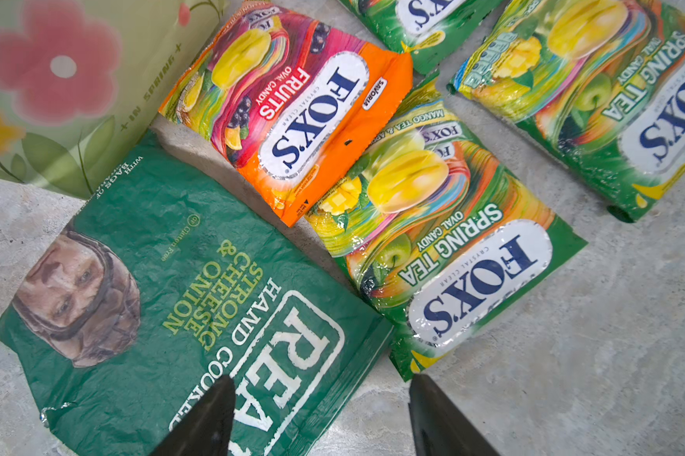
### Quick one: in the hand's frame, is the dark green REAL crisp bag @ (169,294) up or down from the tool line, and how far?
2.9 cm down

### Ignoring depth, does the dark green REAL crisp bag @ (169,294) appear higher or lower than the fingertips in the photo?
higher

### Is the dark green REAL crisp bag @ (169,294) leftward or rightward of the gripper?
left

